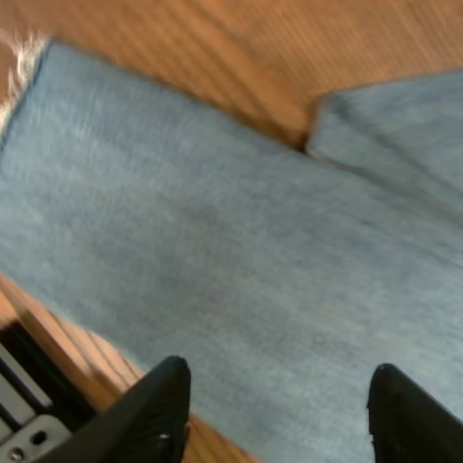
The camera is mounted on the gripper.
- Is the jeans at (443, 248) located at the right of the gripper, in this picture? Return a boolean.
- True
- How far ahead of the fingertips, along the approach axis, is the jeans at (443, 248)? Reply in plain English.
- In the pointing direction, the distance still to close between the jaws and the jeans at (443, 248) is 11.9 centimeters.
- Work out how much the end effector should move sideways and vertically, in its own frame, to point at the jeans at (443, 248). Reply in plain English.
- To center the jeans at (443, 248) on the tool axis, the gripper moves 8.3 centimeters right and 3.0 centimeters down.
